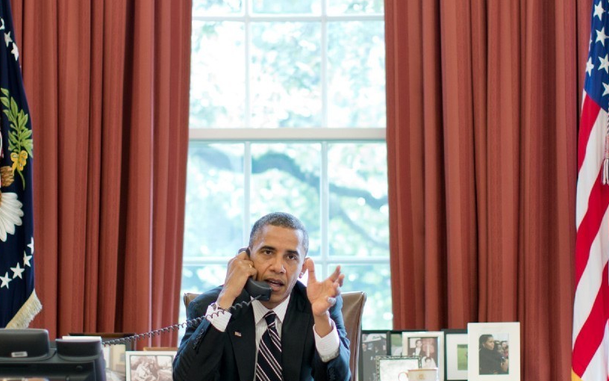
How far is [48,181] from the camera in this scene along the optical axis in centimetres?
520

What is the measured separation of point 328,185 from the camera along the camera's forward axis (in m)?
5.60

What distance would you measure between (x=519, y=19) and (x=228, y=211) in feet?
4.59

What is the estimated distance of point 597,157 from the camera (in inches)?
193

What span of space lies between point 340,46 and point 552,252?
122 centimetres

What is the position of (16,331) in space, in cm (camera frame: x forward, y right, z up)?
(363, -77, -38)

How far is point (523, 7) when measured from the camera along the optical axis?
5.32 meters

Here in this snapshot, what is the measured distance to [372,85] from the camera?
18.5 ft

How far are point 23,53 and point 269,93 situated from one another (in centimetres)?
103

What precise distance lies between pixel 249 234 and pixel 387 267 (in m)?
0.60

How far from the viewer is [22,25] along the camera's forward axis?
17.2 ft

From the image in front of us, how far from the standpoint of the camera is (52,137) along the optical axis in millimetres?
5228

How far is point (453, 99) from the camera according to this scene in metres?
5.27

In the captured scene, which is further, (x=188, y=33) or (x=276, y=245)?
(x=188, y=33)

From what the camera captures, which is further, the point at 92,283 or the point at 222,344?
the point at 92,283

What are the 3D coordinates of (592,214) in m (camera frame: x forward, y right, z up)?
(4.91, 1.04, -0.09)

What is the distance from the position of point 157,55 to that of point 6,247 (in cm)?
99

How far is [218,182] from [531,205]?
50.3 inches

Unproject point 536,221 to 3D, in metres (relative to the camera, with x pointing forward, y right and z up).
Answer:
(5.22, 0.89, -0.12)

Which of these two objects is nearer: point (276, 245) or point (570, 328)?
point (276, 245)

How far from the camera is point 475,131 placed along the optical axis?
5.30 m
